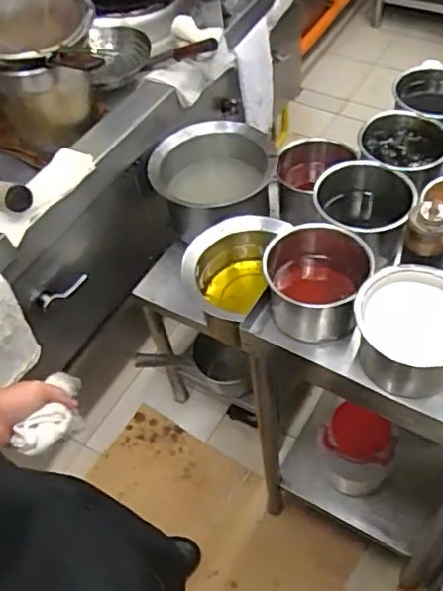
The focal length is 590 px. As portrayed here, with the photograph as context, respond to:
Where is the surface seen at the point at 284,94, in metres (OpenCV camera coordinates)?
(0.242, -0.761, 2.247)

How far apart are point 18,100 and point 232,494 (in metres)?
0.99

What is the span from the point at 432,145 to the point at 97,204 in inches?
28.17

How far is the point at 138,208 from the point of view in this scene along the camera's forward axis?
1341mm

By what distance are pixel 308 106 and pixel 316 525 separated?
1.58 m

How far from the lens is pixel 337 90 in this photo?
2.30 meters

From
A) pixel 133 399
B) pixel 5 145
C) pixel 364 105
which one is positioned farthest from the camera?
pixel 364 105

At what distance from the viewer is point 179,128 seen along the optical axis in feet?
4.25

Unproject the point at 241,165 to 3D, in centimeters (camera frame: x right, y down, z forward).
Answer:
(4.5, -29.2, 133.9)

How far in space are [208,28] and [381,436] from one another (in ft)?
3.02

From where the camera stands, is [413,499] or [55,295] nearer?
[55,295]

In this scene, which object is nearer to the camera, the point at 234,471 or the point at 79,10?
the point at 79,10

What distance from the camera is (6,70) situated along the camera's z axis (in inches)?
40.78

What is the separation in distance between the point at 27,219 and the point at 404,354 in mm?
674

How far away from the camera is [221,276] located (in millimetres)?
1185

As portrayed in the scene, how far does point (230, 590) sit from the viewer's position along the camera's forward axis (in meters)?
1.31

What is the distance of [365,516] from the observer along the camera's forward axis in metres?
1.22

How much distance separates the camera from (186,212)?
128.6 cm

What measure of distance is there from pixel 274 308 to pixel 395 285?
7.51 inches

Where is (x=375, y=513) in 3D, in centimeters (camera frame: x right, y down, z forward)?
(32.0, 45.4, 121.6)

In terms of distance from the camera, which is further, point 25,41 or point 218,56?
point 218,56

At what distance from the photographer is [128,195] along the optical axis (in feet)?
4.34

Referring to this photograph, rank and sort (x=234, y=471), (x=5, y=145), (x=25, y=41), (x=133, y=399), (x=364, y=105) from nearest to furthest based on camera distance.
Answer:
(x=25, y=41), (x=5, y=145), (x=234, y=471), (x=133, y=399), (x=364, y=105)
